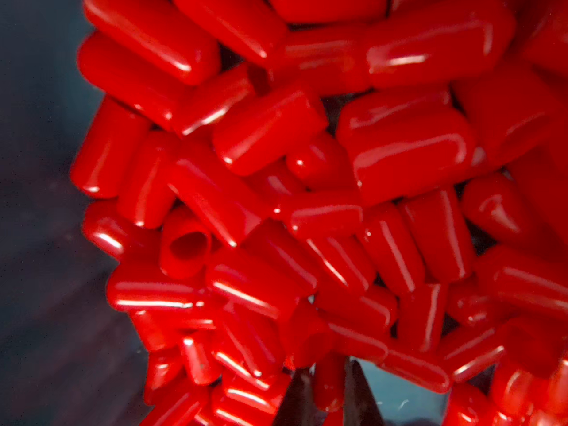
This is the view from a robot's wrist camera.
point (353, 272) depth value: 74 mm.
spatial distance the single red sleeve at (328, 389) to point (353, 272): 39 mm.
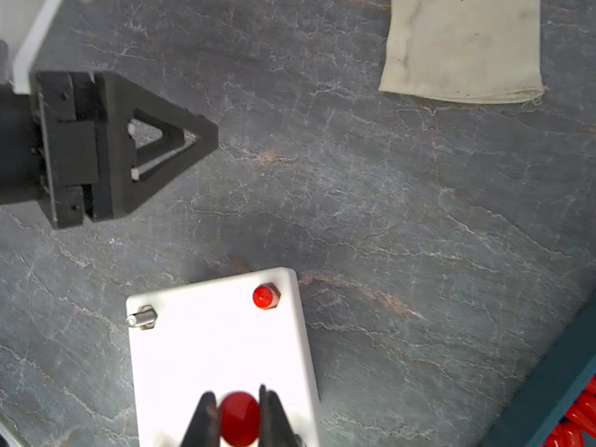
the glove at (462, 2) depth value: 349 mm.
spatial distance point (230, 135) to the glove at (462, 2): 233 mm.
